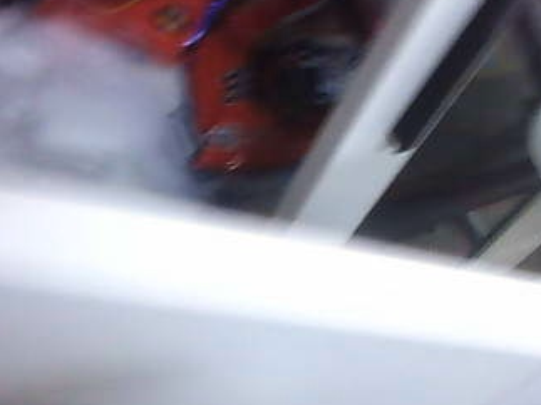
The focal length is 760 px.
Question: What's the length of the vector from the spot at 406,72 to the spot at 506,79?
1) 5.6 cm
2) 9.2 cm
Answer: 2

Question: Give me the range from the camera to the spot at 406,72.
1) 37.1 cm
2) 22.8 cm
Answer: 1

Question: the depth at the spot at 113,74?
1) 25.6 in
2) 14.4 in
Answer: 1

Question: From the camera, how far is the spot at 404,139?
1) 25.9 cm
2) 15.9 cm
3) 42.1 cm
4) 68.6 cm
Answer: 3

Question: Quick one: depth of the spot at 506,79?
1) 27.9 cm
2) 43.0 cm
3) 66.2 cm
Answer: 2

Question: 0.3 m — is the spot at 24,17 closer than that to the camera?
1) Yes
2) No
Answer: 2

